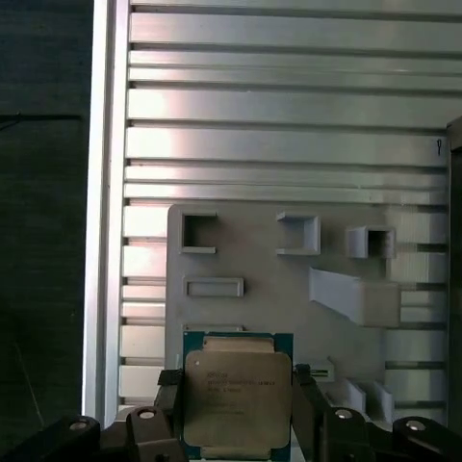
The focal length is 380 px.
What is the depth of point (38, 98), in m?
1.265
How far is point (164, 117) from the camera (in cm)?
38.9
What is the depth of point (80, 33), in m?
1.270
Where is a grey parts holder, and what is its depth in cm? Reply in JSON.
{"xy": [371, 303], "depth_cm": 23.8}
